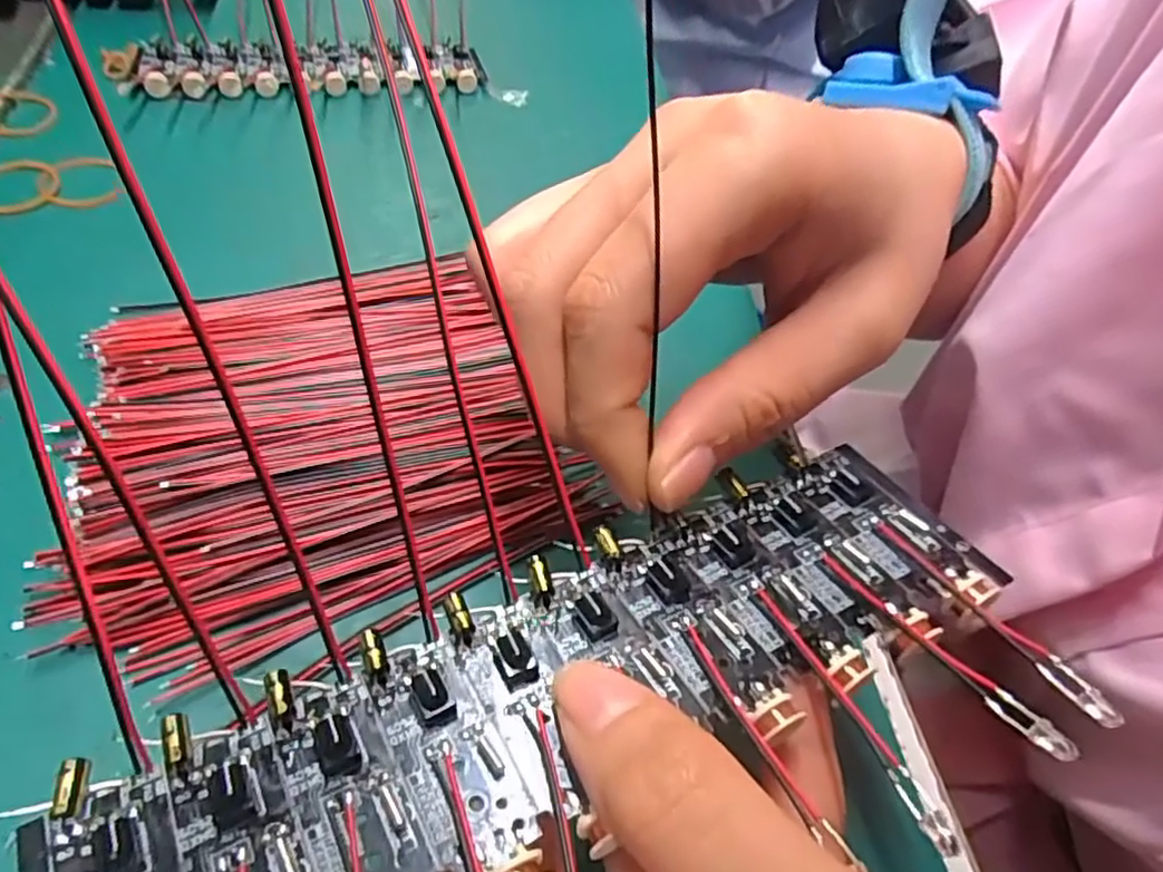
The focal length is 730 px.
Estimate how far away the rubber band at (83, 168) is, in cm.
29.1
